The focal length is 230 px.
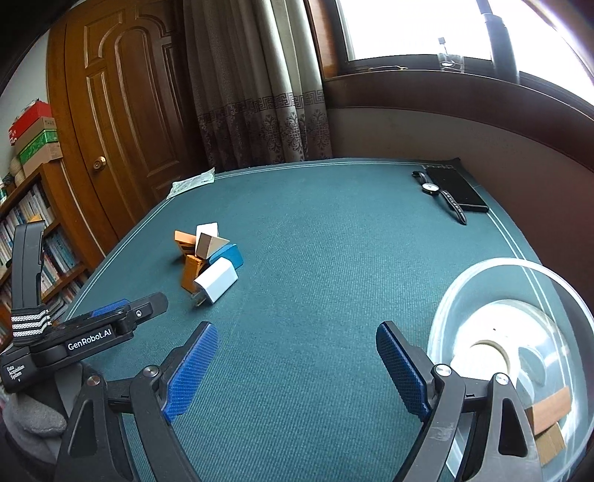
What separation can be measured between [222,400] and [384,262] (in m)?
0.21

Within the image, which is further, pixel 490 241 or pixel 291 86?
pixel 291 86

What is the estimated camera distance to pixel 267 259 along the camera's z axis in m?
0.28

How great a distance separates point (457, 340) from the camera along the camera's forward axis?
0.15m

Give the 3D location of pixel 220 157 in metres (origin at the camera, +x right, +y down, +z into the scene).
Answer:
(-0.348, -0.464, 0.911)

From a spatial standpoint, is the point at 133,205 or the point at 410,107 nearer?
the point at 410,107

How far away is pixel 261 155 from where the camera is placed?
2.710 feet

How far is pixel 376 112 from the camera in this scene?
0.53m

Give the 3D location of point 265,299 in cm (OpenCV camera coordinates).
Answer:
(-3.3, 3.9, 23.1)

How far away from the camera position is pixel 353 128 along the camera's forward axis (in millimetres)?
622

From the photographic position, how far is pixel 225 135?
82.8cm

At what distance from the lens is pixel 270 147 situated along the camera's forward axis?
2.458 feet

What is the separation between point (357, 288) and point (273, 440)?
15.7cm

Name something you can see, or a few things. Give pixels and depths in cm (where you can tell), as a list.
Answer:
- clear glass bowl (464, 296)
- green table (334, 223): 31.2 cm
- watch (430, 188): 33.4 cm
- charger (216, 279): 22.9 cm
- tape roll (489, 354)
- black flat case (456, 187): 32.2 cm

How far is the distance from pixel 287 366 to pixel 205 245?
166 mm

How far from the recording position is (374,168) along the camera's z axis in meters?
0.44

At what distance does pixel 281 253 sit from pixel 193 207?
290mm

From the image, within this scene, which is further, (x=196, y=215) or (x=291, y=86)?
(x=291, y=86)
